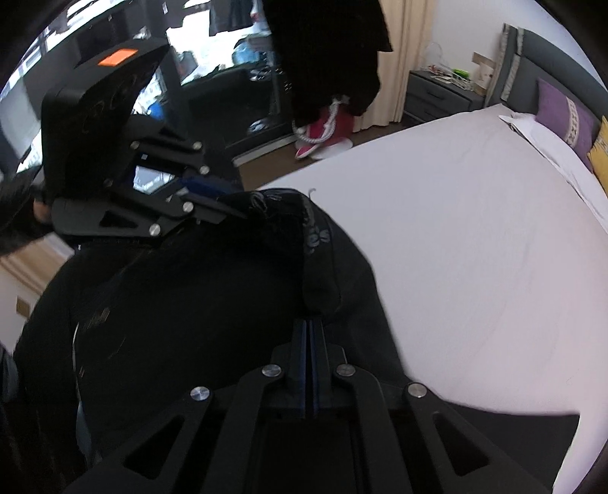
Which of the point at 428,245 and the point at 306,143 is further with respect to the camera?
the point at 306,143

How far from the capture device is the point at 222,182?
0.176m

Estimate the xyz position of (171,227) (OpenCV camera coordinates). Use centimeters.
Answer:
(-8.7, -2.1, 13.6)

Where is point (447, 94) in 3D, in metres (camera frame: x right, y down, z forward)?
(0.828, -0.962, 0.936)

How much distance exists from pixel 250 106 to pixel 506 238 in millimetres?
1258

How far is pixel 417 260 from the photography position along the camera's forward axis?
10.61 inches

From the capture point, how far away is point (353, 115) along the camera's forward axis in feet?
3.358

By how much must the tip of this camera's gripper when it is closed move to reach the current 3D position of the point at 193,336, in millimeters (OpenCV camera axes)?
(-108, 37, 70)

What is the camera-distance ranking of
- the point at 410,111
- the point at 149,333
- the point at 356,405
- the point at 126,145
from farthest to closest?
the point at 410,111, the point at 149,333, the point at 126,145, the point at 356,405

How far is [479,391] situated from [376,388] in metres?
0.227

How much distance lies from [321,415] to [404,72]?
1.571 m

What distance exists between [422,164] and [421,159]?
0.019 metres

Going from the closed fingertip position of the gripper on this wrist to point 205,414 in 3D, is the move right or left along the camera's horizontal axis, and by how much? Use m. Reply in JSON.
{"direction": "left", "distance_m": 0.032}

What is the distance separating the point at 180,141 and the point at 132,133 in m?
0.043

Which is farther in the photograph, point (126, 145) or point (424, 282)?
point (424, 282)

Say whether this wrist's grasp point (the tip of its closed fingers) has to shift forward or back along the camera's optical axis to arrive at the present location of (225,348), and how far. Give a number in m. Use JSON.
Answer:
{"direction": "forward", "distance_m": 0.064}

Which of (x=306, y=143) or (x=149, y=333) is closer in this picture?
(x=149, y=333)

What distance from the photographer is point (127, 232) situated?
0.377 feet

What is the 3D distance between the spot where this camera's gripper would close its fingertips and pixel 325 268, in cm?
3.4

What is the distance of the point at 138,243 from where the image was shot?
0.123m

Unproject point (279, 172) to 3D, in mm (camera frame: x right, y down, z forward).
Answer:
(-131, -441, 1146)

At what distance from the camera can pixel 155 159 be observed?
0.142 meters

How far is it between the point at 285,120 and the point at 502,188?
1.221m

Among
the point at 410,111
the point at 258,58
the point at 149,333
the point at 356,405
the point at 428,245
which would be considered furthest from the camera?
the point at 410,111

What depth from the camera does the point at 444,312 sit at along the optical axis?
232 millimetres

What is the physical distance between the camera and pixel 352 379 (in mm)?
75

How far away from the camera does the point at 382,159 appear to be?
383 millimetres
